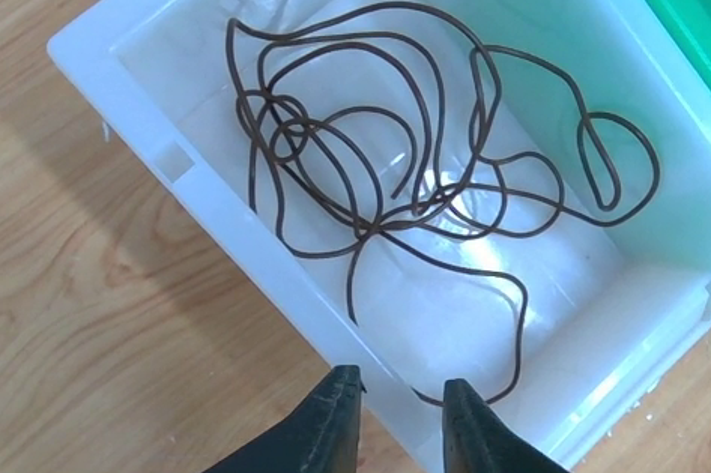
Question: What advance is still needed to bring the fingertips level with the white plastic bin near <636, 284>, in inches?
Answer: 2.9

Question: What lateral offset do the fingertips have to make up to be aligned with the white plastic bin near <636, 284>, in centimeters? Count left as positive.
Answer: -8.3

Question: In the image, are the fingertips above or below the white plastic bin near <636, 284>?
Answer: below

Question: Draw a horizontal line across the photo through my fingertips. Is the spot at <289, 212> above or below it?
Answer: above

